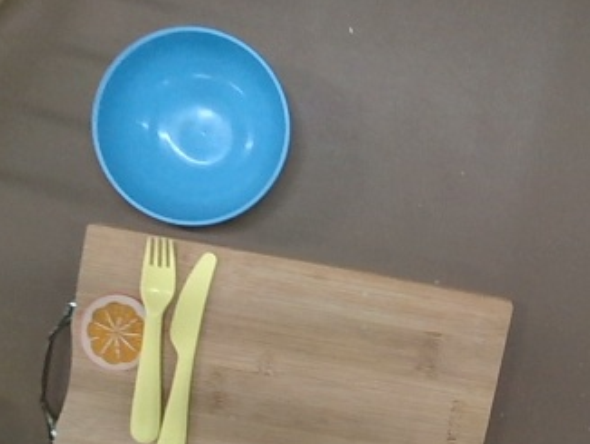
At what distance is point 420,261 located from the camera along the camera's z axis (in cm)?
54.4

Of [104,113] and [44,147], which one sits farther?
[44,147]

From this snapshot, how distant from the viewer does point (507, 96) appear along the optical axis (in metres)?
0.536

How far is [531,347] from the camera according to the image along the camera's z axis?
54.5 cm

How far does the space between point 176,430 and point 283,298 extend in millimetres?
131

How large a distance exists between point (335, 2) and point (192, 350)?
0.284 meters

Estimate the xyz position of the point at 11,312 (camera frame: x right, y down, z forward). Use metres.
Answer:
(-0.219, 0.071, 0.553)

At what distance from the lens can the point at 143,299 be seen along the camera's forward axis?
530 mm

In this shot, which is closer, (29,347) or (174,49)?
(174,49)

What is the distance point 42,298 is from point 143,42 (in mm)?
213

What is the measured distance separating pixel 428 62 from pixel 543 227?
0.514ft

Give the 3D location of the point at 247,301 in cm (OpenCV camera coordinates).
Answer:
(-3.6, 6.1, 53.5)

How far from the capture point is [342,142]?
54.1 centimetres

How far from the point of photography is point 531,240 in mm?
541

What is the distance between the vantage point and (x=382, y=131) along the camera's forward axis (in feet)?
1.771

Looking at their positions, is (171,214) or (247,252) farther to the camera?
(247,252)

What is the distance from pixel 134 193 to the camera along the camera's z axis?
500mm

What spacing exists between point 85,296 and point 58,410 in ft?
0.319

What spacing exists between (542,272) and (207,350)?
268mm

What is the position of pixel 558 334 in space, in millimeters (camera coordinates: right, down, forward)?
(210, 90, 544)

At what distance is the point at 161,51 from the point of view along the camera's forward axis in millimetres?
498
